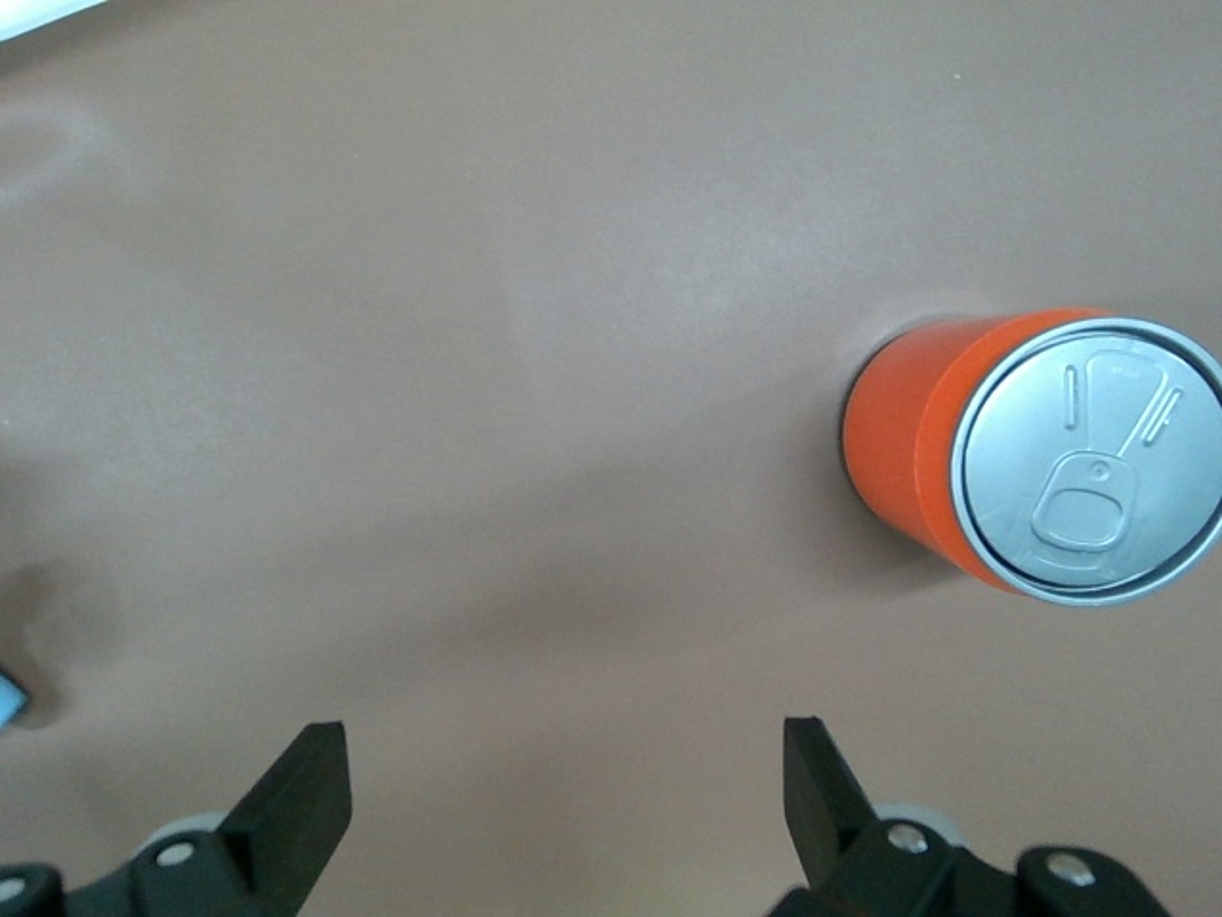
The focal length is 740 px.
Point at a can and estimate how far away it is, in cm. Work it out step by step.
Pixel: (1041, 447)
Endpoints: (1032, 314), (1032, 595)
Size in pixels = 595 - 314 = 281 px
True size: about 16.3 cm
Distance = focal length * true size / size in pixels = 740 * 16.3 / 281 = 42.9 cm
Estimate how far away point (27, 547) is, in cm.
66.2
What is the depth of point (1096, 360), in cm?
40.4
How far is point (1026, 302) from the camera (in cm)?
59.6
